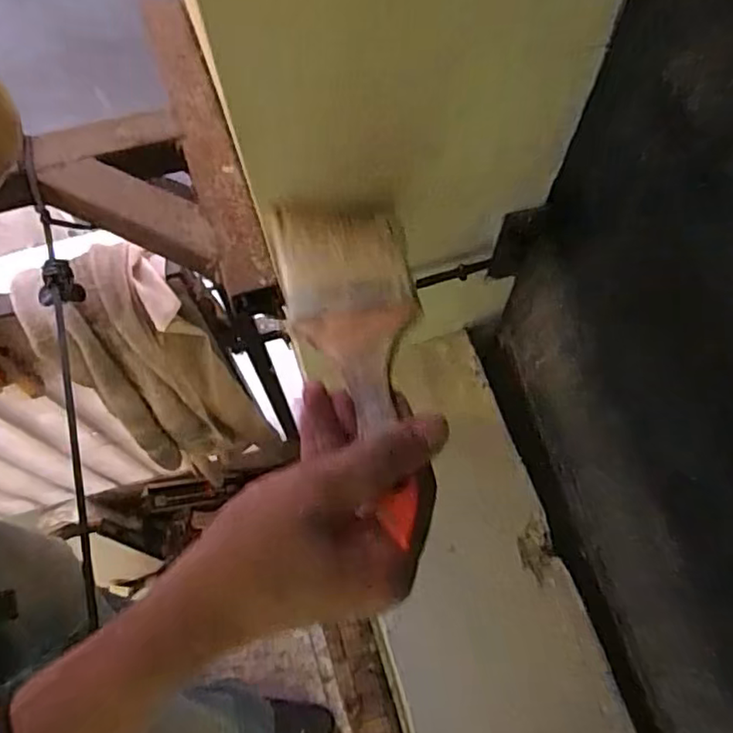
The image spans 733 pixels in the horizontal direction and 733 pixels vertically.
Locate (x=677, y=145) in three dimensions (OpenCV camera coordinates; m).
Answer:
(0.192, -0.136, 0.376)

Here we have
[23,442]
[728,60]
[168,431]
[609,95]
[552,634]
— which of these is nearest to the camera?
[728,60]

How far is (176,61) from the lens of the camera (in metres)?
0.52

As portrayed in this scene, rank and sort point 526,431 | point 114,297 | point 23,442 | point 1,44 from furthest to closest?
point 1,44, point 23,442, point 114,297, point 526,431

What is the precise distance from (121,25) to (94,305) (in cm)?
153.1

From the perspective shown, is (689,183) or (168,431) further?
(168,431)

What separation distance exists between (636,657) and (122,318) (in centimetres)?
72.7

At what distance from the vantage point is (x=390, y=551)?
261 mm

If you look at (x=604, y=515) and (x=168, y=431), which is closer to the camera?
(x=604, y=515)

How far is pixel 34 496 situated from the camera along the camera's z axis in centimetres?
149.1

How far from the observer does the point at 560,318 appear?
489 millimetres

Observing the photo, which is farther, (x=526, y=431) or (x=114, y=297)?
(x=114, y=297)

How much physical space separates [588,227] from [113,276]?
64.6 centimetres

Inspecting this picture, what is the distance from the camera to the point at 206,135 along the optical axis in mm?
494

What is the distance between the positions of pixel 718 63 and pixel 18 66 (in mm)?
2264

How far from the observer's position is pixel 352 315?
0.33 m

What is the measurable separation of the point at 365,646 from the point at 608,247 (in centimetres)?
171.5

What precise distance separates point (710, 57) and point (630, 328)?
182 millimetres

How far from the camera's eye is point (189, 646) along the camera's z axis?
0.24 meters

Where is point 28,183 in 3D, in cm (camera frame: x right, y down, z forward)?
(-26.1, -14.1, 47.2)

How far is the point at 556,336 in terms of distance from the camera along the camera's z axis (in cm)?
50.1

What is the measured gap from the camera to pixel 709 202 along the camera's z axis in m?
0.39

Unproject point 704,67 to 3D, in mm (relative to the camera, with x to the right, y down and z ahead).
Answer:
(188, -166, 339)
